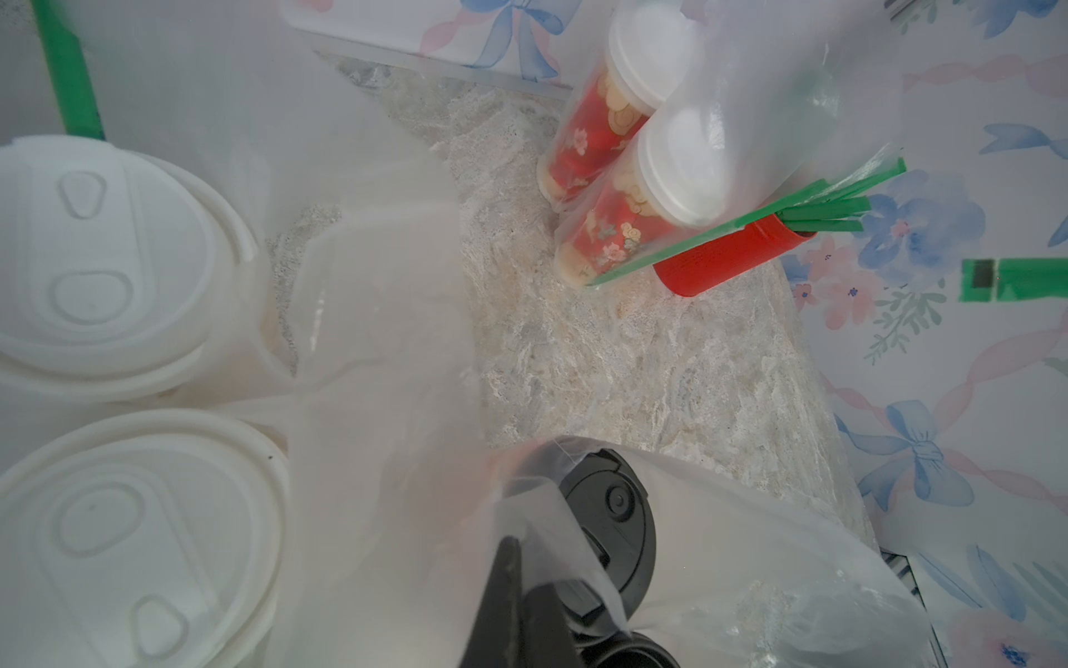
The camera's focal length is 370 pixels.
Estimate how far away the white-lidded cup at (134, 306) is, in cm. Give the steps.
Physical size ≈ 8.1 cm
Opposite edges: (134, 153), (134, 397)
Size in pixels = 397 - 153 = 244 px
Distance = focal length * physical size / size in pixels = 370 * 8.1 / 244 = 12.3 cm
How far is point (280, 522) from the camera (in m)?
0.139
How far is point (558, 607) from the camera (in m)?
0.070
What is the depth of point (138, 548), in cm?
11.3
